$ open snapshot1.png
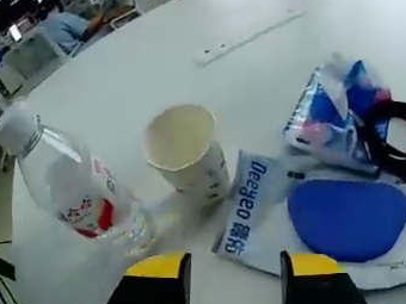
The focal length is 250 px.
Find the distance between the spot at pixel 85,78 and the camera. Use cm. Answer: The spot at pixel 85,78 sits about 60.6 centimetres away.
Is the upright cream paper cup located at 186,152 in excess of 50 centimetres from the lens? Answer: No
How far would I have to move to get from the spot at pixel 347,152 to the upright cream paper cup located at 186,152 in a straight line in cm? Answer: Close to 15.2 centimetres.
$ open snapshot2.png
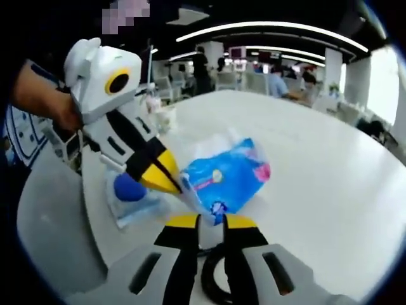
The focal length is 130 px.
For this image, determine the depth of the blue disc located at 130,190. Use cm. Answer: 23.4 centimetres from the camera.
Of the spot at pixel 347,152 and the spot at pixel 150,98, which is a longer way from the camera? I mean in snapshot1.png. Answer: That's the spot at pixel 150,98.
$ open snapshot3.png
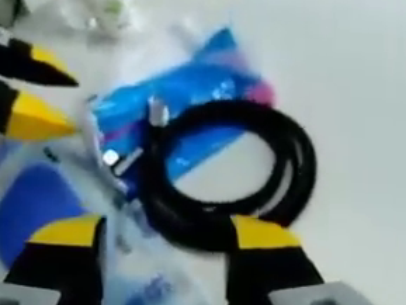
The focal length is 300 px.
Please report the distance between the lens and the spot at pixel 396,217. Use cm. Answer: 14.7 centimetres.
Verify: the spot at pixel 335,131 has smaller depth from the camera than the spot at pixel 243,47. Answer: Yes
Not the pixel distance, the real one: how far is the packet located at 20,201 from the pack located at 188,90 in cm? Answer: About 15.4 centimetres, straight-line.
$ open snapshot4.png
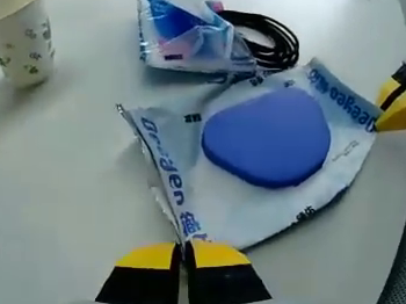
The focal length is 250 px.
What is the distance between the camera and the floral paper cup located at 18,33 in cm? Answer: About 12.3 centimetres from the camera.
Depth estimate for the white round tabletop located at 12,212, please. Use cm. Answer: Roughly 12.2 centimetres.
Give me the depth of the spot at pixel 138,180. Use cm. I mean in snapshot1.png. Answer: 30.2 centimetres.
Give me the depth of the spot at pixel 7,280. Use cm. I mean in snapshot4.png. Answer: It's 10.0 centimetres away.
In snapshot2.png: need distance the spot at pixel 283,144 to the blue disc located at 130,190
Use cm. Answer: Just about 41.6 centimetres.
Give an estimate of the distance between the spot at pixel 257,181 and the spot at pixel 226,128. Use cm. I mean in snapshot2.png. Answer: Approximately 30.9 centimetres.
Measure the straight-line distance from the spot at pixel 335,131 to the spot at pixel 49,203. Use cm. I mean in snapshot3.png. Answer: Roughly 20.3 centimetres in a straight line.
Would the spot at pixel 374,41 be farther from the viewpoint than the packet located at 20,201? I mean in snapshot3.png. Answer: Yes
